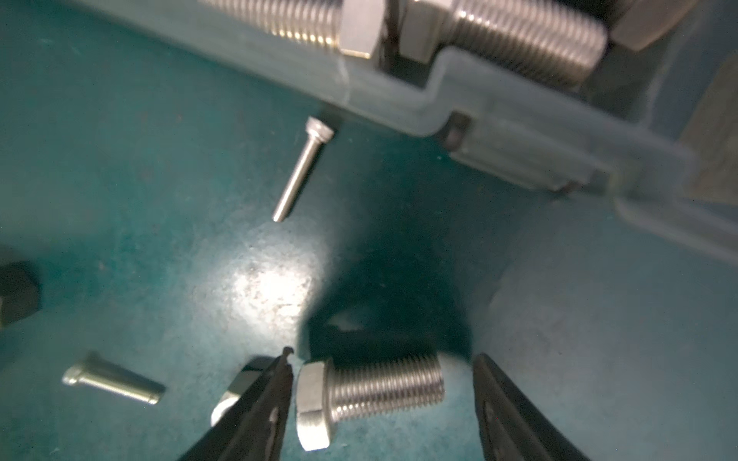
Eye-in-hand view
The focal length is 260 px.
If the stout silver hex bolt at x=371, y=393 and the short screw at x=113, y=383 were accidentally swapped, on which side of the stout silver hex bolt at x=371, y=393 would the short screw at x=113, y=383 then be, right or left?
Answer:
Right
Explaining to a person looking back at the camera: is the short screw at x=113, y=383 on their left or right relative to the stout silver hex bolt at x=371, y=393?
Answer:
Right
